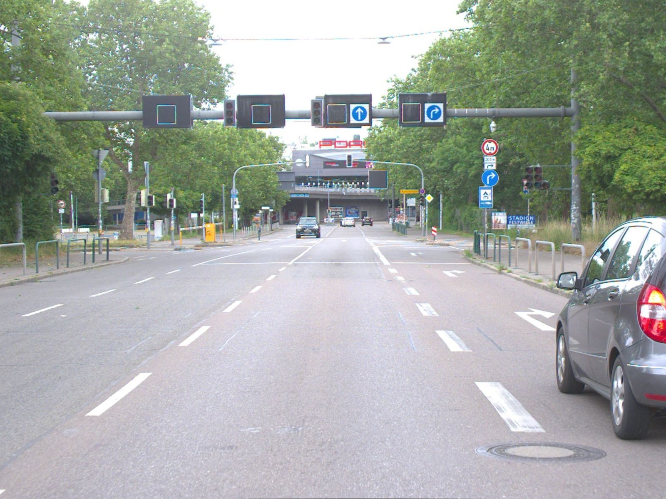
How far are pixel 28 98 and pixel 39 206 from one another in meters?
9.54

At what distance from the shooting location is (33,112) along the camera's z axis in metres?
46.6

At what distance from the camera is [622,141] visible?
4458cm

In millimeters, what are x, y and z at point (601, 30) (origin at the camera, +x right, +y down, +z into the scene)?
(8450, -6838, 44792)

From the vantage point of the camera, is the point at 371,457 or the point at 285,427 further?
the point at 285,427

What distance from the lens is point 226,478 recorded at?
8.48 metres

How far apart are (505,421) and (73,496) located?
12.8ft

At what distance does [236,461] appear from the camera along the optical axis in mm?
9019

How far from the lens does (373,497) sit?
7.88m

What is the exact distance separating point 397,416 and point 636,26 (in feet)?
135

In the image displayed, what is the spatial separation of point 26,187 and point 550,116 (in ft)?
69.7

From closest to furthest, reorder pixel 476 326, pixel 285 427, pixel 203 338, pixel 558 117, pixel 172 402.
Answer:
1. pixel 285 427
2. pixel 172 402
3. pixel 203 338
4. pixel 476 326
5. pixel 558 117

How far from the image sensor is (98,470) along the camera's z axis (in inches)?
342

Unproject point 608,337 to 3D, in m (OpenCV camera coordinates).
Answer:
(2.05, 0.65, 10.59)

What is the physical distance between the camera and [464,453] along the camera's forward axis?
9343mm

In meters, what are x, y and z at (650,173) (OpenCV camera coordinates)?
(9.74, -2.32, 43.62)

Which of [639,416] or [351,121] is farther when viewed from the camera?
[351,121]

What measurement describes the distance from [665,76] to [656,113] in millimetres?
1443

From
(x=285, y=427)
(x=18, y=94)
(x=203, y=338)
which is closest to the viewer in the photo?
(x=285, y=427)

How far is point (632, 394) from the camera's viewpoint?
10872 mm

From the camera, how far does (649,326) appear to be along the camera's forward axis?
920cm

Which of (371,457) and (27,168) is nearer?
(371,457)

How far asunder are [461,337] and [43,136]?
31.5m
